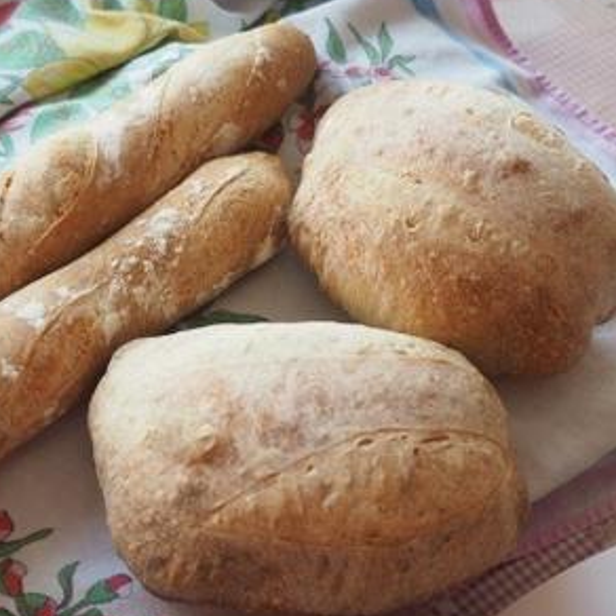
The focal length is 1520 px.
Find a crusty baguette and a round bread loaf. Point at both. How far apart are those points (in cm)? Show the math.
Crusty baguette: pixel (1, 378), depth ≈ 72.5 cm
Round bread loaf: pixel (304, 467), depth ≈ 67.4 cm
Gap across the image ≈ 14.8 cm
Depth gap = 72.5 − 67.4 = 5.1 cm
Straight-line distance = √(gap across the image² + depth gap²) = √(14.8² + 5.1²) = 15.7 cm
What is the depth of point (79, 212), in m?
0.786
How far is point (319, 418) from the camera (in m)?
0.683
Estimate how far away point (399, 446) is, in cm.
67.8
